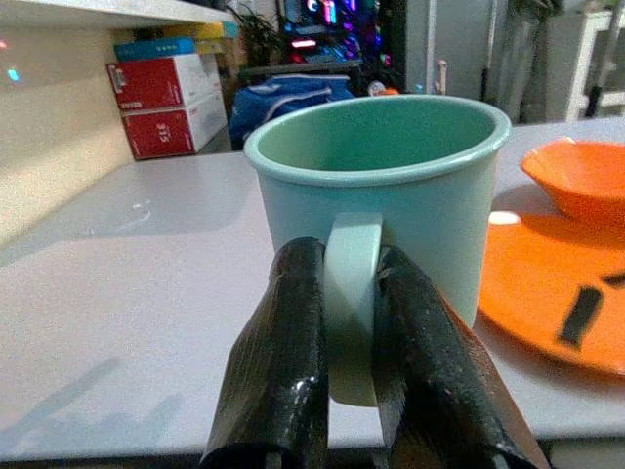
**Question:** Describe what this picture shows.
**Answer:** A black two-fingered gripper is around the handle of a pale green mug on a white table, with an orange plate and bowl to the right and stacked boxes in the background.

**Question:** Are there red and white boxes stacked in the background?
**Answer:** Yes, on the left.

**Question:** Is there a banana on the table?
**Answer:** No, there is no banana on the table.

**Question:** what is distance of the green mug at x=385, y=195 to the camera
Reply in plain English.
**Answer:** Relative to the camera, the green mug at x=385, y=195 sits at a depth of 3.6 inches.

